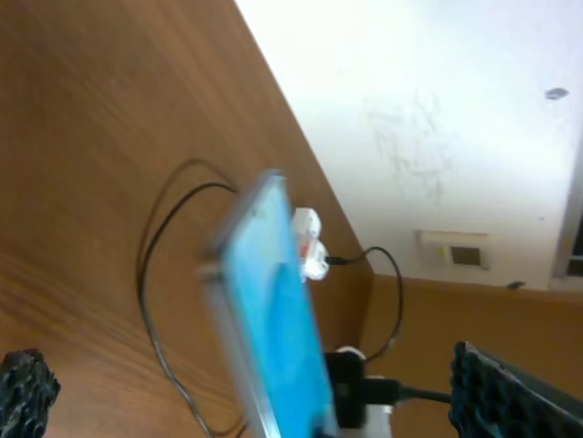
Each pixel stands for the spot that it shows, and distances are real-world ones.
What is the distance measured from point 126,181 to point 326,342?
569mm

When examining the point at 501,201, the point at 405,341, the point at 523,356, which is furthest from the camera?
the point at 405,341

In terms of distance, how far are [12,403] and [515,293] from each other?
100.2 cm

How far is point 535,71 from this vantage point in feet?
1.630

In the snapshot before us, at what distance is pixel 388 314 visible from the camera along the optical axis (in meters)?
1.010

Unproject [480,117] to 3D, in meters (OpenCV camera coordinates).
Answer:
(0.242, -0.131, 0.571)

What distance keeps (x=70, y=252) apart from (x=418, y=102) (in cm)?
45.9

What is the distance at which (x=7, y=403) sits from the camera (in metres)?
0.075

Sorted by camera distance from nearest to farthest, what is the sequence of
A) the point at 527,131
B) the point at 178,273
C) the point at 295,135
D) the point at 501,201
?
the point at 178,273 < the point at 527,131 < the point at 295,135 < the point at 501,201

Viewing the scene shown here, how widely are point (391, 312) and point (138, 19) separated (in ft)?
2.735

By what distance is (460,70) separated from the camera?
0.515 metres

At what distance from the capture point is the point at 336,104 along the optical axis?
24.06 inches

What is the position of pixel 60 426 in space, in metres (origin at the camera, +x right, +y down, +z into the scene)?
(-0.184, 0.166, 0.321)

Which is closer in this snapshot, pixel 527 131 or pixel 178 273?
pixel 178 273

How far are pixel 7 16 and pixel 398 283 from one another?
0.924 m

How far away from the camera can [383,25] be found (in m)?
0.488

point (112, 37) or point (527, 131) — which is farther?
point (527, 131)

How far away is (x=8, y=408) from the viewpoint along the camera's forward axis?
7.6 centimetres

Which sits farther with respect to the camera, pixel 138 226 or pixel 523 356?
pixel 523 356

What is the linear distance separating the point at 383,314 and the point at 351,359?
777 mm

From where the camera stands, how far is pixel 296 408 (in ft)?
0.477

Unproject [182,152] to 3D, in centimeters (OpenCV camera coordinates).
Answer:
(-11.4, -6.9, 43.5)

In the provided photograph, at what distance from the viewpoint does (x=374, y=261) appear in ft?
3.354
